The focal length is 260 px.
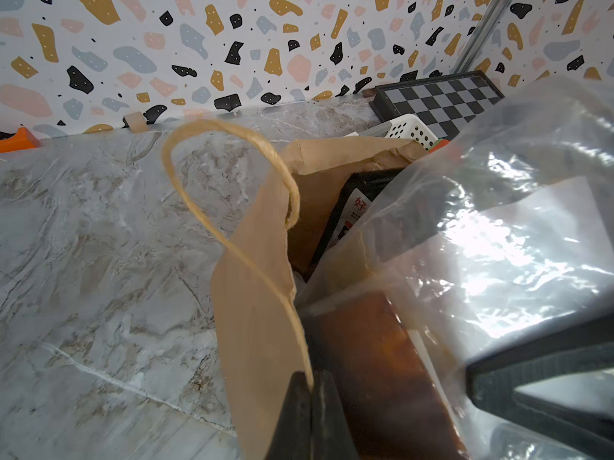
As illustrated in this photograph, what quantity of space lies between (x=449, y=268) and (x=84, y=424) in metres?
0.439

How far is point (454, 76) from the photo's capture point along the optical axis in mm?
690

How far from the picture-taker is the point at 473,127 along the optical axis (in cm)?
11.0

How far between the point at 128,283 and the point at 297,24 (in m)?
0.529

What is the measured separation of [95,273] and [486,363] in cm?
48.4

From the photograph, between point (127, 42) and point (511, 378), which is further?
point (127, 42)

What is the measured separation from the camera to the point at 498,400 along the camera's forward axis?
92 millimetres

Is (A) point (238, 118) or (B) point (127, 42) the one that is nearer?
(B) point (127, 42)

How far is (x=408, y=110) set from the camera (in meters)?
0.599

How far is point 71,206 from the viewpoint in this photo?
433 millimetres

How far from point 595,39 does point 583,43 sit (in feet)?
0.059

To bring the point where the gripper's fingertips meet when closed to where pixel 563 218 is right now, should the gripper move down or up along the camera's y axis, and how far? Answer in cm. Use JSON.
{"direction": "up", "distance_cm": 5.8}

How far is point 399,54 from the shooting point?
2.158 feet

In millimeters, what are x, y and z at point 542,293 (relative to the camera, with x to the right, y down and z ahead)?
(84, 21, 89)

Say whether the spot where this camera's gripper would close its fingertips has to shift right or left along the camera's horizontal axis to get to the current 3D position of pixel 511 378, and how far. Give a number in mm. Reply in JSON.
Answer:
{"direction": "right", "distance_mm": 72}

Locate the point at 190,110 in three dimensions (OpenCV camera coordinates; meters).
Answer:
(-0.249, -0.240, 0.572)

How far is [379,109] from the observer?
2.056 feet

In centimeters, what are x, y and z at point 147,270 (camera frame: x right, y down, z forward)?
(-24.4, 6.0, 40.2)

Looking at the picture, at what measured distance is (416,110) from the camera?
23.76 inches

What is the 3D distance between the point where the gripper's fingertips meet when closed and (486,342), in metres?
0.064

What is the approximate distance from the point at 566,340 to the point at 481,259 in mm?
40

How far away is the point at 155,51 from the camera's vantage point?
46.5 centimetres

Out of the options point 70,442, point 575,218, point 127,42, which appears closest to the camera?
point 575,218

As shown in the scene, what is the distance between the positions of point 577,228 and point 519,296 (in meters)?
0.030

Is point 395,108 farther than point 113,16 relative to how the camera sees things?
Yes

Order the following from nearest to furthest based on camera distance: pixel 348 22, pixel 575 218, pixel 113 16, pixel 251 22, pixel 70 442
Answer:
pixel 575 218
pixel 70 442
pixel 113 16
pixel 251 22
pixel 348 22

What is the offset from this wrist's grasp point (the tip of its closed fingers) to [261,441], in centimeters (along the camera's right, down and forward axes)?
(-2.3, 3.3, 1.8)
